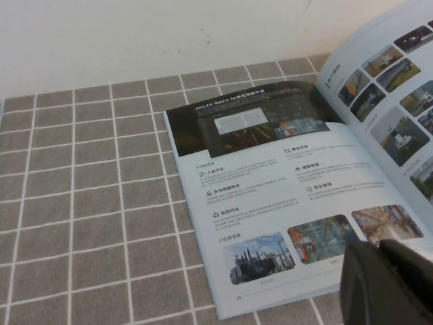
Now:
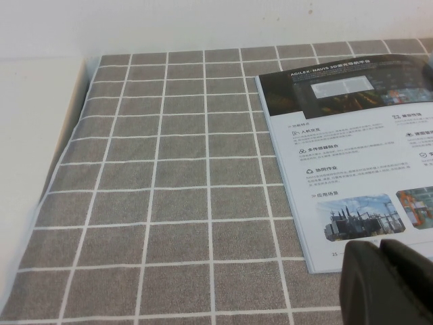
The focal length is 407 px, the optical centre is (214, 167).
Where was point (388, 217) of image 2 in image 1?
[281, 254]
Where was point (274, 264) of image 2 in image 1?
[188, 316]
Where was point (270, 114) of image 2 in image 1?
[179, 155]
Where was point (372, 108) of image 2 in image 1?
[267, 143]
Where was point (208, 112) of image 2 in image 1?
[120, 158]
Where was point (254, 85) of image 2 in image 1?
[162, 122]
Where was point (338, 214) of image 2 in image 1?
[241, 257]
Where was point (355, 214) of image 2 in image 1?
[255, 255]
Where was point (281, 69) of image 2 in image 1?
[187, 102]
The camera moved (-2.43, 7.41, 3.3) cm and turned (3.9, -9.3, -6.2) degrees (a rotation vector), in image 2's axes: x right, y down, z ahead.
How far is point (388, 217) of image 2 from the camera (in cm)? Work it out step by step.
In image 1: (281, 254)
Lens distortion: small
Corrected for the turn = (281, 254) rotated by (-3.9, 9.3, 6.2) degrees = (341, 298)
Shift in y = 298 − 217 = 81 px
Pixels from centre = 298 − 167 = 131 px
Depth = (focal length × move down − pixels from centre × move ahead) ÷ shift = (407 × 7.41 − 131 × 3.3) ÷ 81 = (3015.87 − 432.3) ÷ 81 = 2583.57 ÷ 81 = 31.9 cm
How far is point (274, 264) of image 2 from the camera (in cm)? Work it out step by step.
In image 1: (188, 316)
Lens distortion: small
Corrected for the turn = (188, 316) rotated by (-3.9, 9.3, 6.2) degrees = (236, 348)
Shift in y = 348 − 264 = 84 px
Pixels from centre = 348 − 167 = 181 px
Depth = (focal length × move down − pixels from centre × move ahead) ÷ shift = (407 × 7.41 − 181 × 3.3) ÷ 84 = (3015.87 − 597.3) ÷ 84 = 2418.57 ÷ 84 = 28.8 cm
